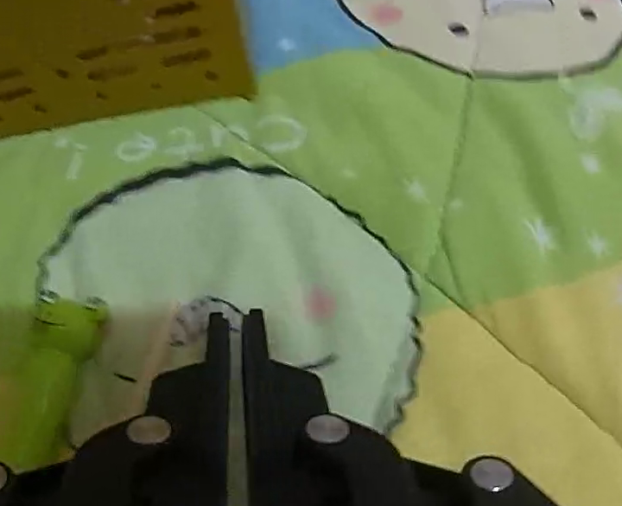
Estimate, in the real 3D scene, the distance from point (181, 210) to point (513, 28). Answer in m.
Around 0.153 m
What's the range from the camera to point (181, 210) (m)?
Around 0.167 m
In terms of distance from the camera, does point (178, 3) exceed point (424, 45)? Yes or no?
No
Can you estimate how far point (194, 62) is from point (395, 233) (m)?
Around 0.097 m
